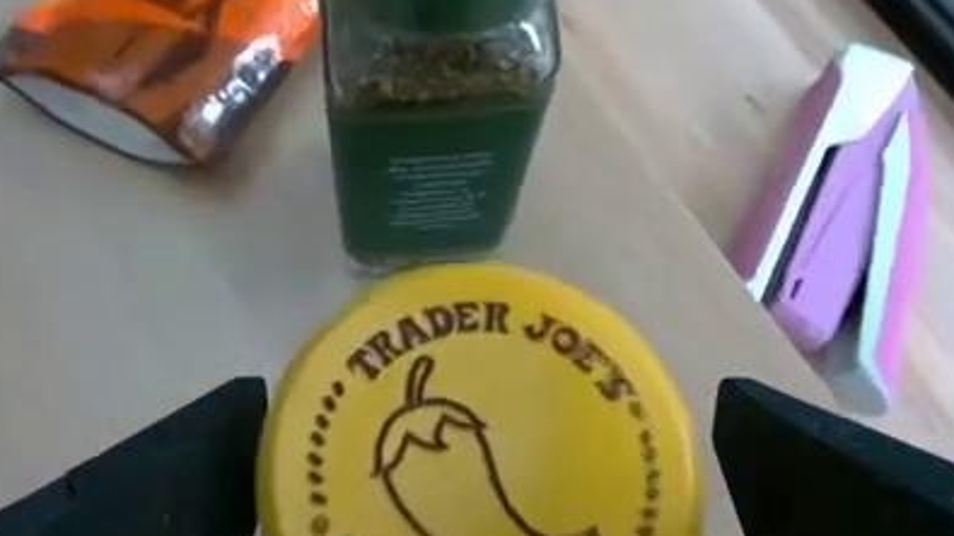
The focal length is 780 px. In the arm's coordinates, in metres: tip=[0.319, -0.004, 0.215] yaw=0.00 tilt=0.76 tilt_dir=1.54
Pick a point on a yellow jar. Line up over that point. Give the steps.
Yellow jar: at (477, 474)
Spot straight below the gripper: (496, 410)
Offset right in the picture ≈ -0.005 m
Offset up in the picture ≈ -0.013 m
Picture right, in the arm's axes = (cos(yaw), sin(yaw)) = (cos(0.00), sin(0.00)) = (1.000, 0.000)
Picture up, in the arm's axes = (-sin(yaw), cos(yaw)) = (0.000, 1.000)
Move = offset right × picture right + offset up × picture up = -0.005 × (1.000, 0.000) + (-0.013) × (0.000, 1.000) = (-0.005, -0.013) m
New position = tip + move = (0.319, -0.004) + (-0.005, -0.013) = (0.314, -0.017) m
Length of the move = √((-0.005)² + (-0.013)²) = 0.014 m
Lined up already (within 0.02 m)? 0.014 < 0.02, so yes
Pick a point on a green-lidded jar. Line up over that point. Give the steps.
Green-lidded jar: at (440, 32)
Spot straight below the gripper: (496, 410)
Offset right in the picture ≈ -0.008 m
Offset up in the picture ≈ 0.056 m
Picture right, in the arm's axes = (cos(yaw), sin(yaw)) = (cos(0.00), sin(0.00)) = (1.000, 0.000)
Picture up, in the arm's axes = (-sin(yaw), cos(yaw)) = (0.000, 1.000)
Move = offset right × picture right + offset up × picture up = -0.008 × (1.000, 0.000) + 0.056 × (0.000, 1.000) = (-0.008, 0.056) m
New position = tip + move = (0.319, -0.004) + (-0.008, 0.056) = (0.311, 0.052) m
Length of the move = √((-0.008)² + 0.056²) = 0.057 m
Lined up already (within 0.02 m)? 0.057 ≥ 0.02, so no
